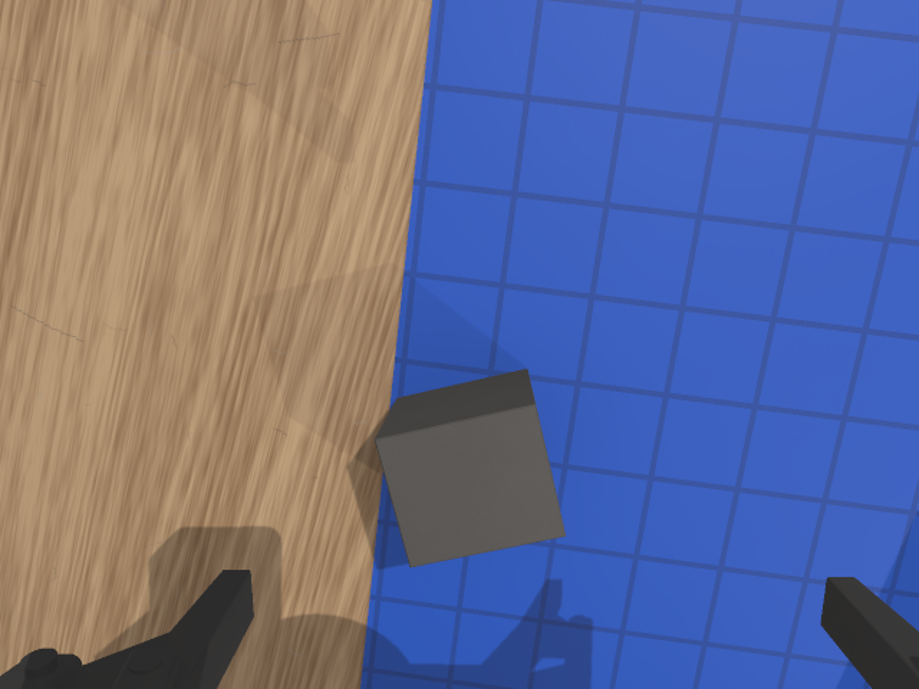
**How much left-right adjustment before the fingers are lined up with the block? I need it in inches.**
Left: 0.5 inches

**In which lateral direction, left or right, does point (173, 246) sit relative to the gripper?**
Left

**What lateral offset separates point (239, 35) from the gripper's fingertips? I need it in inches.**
Left: 3.4 inches

